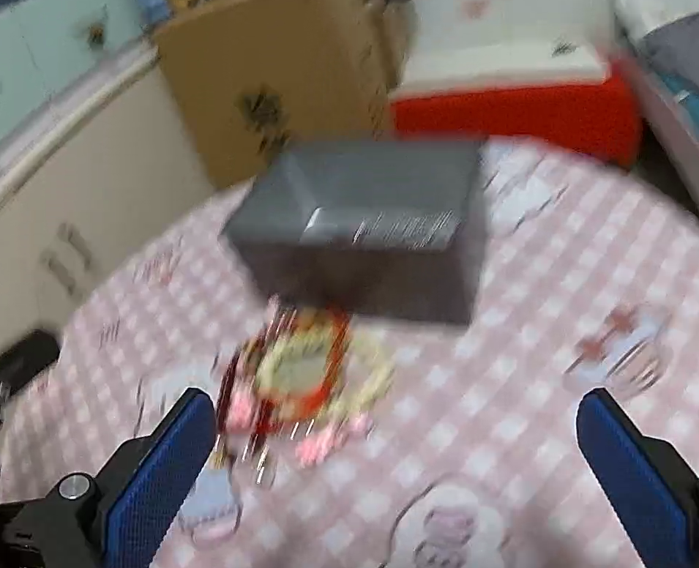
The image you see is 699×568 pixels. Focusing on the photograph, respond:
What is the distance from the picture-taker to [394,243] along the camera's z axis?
0.212 m

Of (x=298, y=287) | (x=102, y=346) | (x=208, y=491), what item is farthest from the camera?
(x=102, y=346)

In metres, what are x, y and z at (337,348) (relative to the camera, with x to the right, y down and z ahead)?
(-0.007, 0.036, 0.250)

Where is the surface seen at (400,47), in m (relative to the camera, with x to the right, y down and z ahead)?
(0.145, -0.738, 1.270)

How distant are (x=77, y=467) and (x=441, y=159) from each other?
320mm

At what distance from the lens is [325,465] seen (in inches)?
8.50

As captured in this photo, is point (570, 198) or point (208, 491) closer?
point (208, 491)

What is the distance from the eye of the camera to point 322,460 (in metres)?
0.217

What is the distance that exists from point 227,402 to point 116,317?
0.160m

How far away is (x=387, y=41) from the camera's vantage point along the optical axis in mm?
1156

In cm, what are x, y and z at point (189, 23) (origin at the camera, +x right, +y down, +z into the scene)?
(-36.3, -55.8, 82.7)

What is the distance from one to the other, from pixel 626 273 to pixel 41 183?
2.859 ft

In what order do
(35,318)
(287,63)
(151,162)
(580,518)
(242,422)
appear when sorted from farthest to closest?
(151,162), (287,63), (35,318), (242,422), (580,518)

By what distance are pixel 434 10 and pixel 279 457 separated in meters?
1.536

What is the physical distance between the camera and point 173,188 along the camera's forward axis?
3.384ft

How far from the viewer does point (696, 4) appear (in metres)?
0.965

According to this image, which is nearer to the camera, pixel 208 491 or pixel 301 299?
pixel 208 491

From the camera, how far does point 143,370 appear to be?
0.978 ft

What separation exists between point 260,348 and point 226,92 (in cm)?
87.1

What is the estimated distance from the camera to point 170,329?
319 mm

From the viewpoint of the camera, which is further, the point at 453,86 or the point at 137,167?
the point at 453,86

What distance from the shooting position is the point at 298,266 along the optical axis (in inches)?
9.94

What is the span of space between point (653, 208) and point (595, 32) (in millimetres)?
1413
